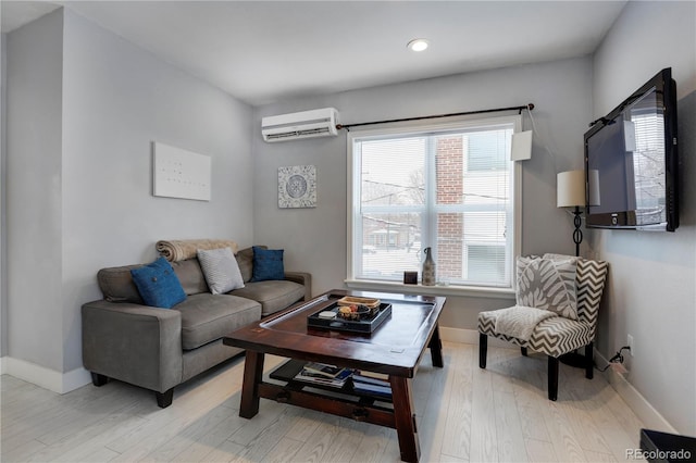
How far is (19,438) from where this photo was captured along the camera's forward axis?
1.73 metres

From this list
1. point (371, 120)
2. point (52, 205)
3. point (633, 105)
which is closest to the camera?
point (633, 105)

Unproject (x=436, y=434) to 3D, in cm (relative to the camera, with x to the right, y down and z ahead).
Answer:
(47, 108, 175)

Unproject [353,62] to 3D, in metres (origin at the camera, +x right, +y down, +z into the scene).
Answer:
(0.05, -1.51, 2.94)

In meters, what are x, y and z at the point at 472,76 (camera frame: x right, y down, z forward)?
(1.17, -1.46, 3.11)

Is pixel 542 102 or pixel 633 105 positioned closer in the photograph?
pixel 633 105

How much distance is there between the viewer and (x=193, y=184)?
3.20 metres

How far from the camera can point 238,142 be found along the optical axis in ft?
12.6

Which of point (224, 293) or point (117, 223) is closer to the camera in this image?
point (117, 223)

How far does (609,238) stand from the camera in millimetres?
2371

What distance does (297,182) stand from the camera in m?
3.80

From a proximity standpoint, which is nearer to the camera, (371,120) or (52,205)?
(52,205)

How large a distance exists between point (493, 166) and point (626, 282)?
1.45 m

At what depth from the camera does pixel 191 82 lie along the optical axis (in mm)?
3199

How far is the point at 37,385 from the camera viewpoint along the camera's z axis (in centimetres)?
230

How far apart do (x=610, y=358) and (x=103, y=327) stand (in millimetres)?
3461

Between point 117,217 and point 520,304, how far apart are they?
326 cm

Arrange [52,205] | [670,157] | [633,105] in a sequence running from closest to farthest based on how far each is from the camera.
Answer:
[670,157]
[633,105]
[52,205]

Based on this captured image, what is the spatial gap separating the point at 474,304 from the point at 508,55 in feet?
7.26

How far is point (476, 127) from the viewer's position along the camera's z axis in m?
3.11

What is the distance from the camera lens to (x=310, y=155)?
375 cm

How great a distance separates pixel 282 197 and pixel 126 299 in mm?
1961

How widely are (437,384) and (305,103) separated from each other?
311 cm
